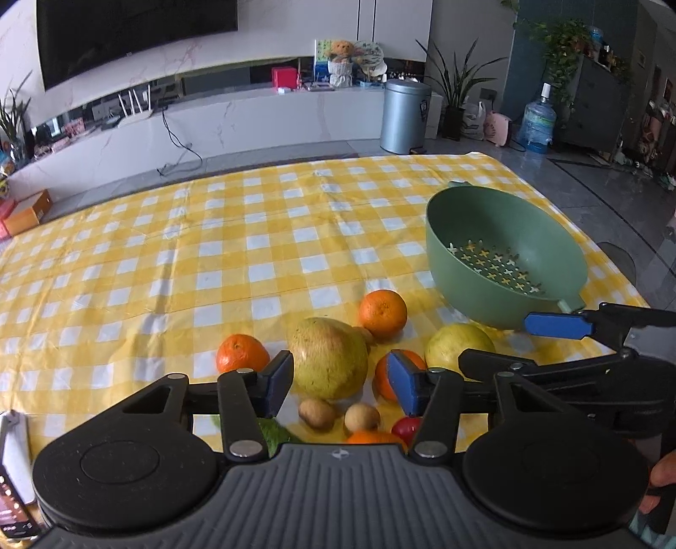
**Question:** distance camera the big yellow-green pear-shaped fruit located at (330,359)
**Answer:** 22.0 centimetres

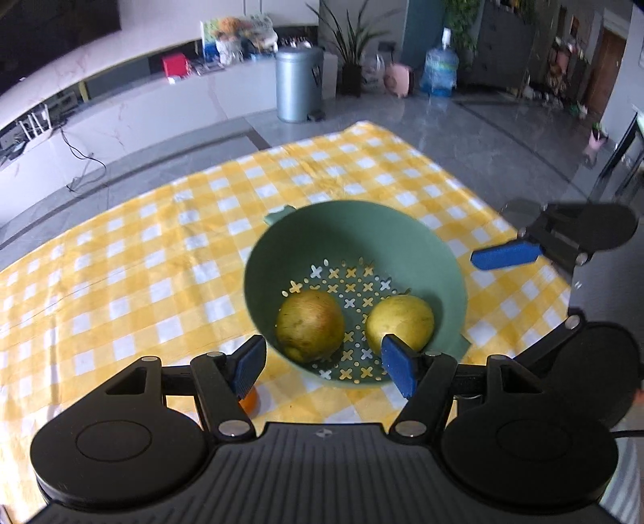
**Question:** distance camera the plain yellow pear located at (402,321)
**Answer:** 25.3 centimetres

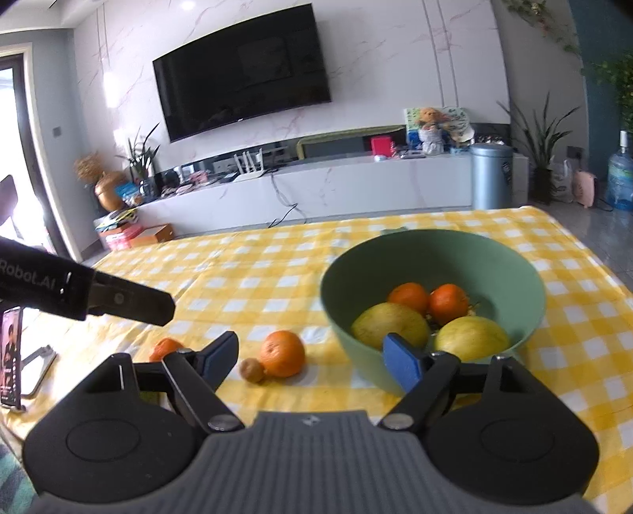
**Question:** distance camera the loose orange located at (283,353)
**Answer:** 25.9 centimetres

